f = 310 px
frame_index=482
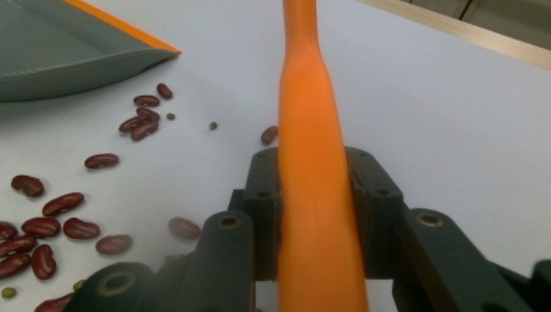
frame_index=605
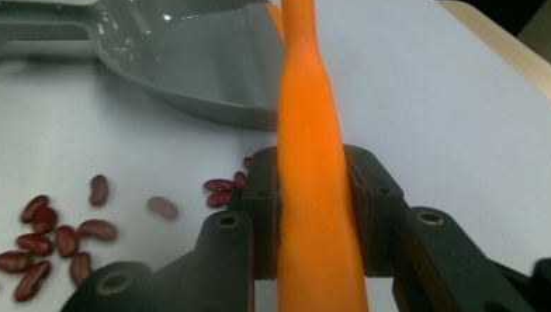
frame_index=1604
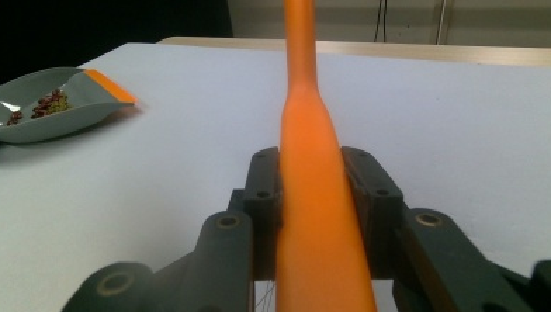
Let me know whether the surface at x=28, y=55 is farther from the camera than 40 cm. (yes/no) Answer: Yes.
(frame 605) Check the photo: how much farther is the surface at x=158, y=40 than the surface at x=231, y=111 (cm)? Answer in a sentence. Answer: Compared with the surface at x=231, y=111, the surface at x=158, y=40 is farther from the lens by 7 cm.
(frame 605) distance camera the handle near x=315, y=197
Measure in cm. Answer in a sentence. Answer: The picture puts the handle near x=315, y=197 at a depth of 8 cm.
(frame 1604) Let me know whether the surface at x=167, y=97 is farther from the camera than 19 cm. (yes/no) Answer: Yes.
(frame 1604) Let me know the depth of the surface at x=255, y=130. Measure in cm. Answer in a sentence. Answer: Measured from the camera, the surface at x=255, y=130 is 28 cm away.
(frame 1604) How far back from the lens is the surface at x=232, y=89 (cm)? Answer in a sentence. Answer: By my estimate, the surface at x=232, y=89 is 36 cm from the camera.
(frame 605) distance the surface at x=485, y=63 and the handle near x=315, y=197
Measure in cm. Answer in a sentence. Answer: Measured in 3D, the distance from the surface at x=485, y=63 to the handle near x=315, y=197 is 29 cm.
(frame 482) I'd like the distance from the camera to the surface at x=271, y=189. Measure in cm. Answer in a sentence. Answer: The surface at x=271, y=189 appears at a camera distance of 8 cm.
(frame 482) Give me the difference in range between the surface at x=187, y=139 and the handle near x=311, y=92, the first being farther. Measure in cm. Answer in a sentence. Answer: The range offset of the surface at x=187, y=139 beyond the handle near x=311, y=92 is 9 cm.
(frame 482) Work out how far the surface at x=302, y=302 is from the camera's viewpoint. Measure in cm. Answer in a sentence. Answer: The camera is separated from the surface at x=302, y=302 by 7 cm.
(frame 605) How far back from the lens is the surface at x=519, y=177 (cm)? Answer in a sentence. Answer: The camera's distance to the surface at x=519, y=177 comes out to 19 cm.
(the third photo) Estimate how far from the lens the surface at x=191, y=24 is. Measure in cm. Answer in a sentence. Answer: From the lens, the surface at x=191, y=24 is about 114 cm away.
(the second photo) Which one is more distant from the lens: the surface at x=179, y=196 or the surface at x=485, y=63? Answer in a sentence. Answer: When the surface at x=179, y=196 and the surface at x=485, y=63 are compared by camera distance, the farther is the surface at x=485, y=63.
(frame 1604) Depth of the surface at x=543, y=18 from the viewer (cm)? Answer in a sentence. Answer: Along the camera's viewing axis, the surface at x=543, y=18 is 107 cm out.
